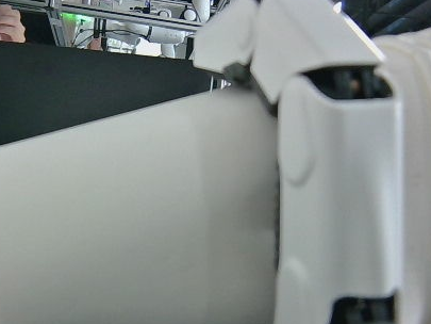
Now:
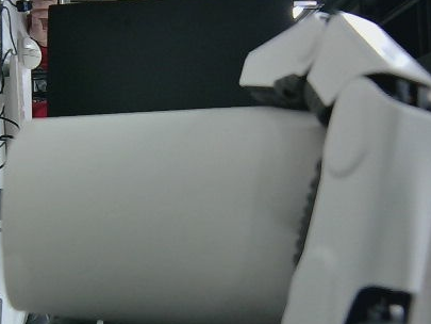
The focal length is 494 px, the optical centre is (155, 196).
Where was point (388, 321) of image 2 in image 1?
on the gripper
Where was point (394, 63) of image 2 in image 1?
moved
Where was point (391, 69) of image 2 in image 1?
moved
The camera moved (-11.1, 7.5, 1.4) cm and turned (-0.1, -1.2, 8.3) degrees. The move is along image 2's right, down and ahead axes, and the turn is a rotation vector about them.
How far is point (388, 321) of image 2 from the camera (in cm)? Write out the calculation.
Same point in image 1: it moves with the camera, so can't triangulate
Estimated depth ≈ 8.3 cm
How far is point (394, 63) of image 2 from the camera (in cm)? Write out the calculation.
Same point in image 1: it moved, so can't triangulate
Estimated depth ≈ 8.3 cm
